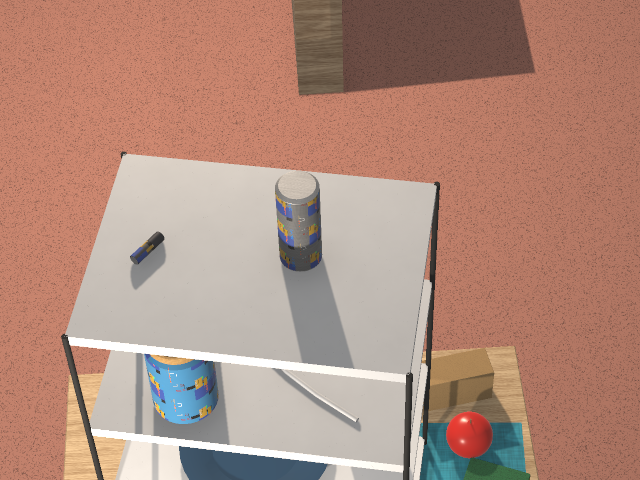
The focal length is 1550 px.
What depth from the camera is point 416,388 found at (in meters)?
2.044

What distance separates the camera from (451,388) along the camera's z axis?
248.2cm

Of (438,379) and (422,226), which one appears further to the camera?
(438,379)

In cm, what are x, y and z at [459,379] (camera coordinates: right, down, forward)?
(22.2, 22.2, 246.9)

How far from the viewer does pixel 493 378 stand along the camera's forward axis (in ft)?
8.163

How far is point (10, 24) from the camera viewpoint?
4.340 meters

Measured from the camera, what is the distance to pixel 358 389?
2.045m

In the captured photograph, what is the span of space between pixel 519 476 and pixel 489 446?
6.8 cm

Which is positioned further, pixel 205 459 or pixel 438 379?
pixel 438 379

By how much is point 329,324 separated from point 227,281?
14.3 centimetres

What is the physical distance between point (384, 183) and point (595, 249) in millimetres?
1848

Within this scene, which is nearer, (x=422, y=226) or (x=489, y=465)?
(x=422, y=226)

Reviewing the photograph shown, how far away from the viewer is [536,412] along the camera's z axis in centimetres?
346.3

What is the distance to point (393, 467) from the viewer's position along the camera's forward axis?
6.480 ft

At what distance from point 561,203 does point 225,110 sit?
3.013 feet

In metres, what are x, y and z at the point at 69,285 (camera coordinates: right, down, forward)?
(-0.602, 0.109, 3.731)

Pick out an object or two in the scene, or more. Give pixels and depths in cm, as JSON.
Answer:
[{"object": "battery", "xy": [147, 247], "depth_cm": 193.4}]

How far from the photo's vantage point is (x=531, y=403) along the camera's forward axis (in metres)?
3.478
